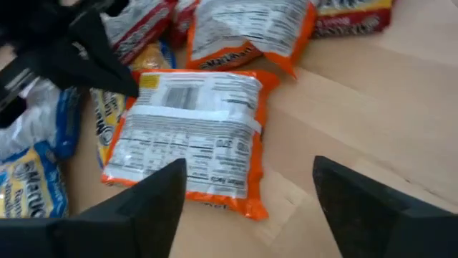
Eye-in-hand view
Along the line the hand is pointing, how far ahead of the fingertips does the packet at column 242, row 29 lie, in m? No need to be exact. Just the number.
0.12
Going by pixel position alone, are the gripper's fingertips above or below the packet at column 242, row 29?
below
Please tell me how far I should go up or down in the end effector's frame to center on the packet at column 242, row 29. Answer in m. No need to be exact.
0.07 up
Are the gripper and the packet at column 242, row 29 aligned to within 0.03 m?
no
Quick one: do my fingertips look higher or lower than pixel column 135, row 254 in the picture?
higher
